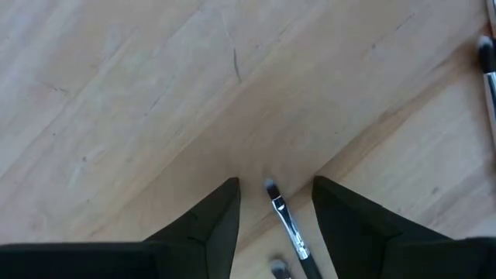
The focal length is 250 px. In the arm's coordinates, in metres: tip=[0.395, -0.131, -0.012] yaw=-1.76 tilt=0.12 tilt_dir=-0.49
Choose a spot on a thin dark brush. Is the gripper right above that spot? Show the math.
Thin dark brush: pixel (271, 187)
Spot straight below the gripper: (273, 186)
Error right in the picture: about -0.003 m
Error up in the picture: about 0.006 m
Picture right, in the arm's axes = (cos(yaw), sin(yaw)) = (cos(-1.76), sin(-1.76)) = (-0.188, -0.982)
Picture up, in the arm's axes = (-sin(yaw), cos(yaw)) = (0.982, -0.188)
Move = error right * picture right + error up * picture up = -0.003 * (-0.188, -0.982) + 0.006 * (0.982, -0.188) = (0.006, 0.002) m
New position = tip + move = (0.395, -0.131) + (0.006, 0.002) = (0.401, -0.129) m
Length of the move = sqrt(0.006^2 + 0.002^2) = 0.006 m
Lined up (within 0.02 m)? 0.006 < 0.02, so yes
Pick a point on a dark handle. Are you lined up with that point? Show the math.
Dark handle: pixel (308, 266)
Spot straight below the gripper: (273, 186)
Error right in the picture: about 0.012 m
Error up in the picture: about -0.027 m
Picture right, in the arm's axes = (cos(yaw), sin(yaw)) = (cos(-1.76), sin(-1.76)) = (-0.188, -0.982)
Picture up, in the arm's axes = (-sin(yaw), cos(yaw)) = (0.982, -0.188)
Move = error right * picture right + error up * picture up = 0.012 * (-0.188, -0.982) + (-0.027) * (0.982, -0.188) = (-0.029, -0.007) m
New position = tip + move = (0.395, -0.131) + (-0.029, -0.007) = (0.366, -0.138) m
Length of the move = sqrt((-0.029)^2 + (-0.007)^2) = 0.030 m
Lined up (within 0.02 m)? 0.030 >= 0.02, so no
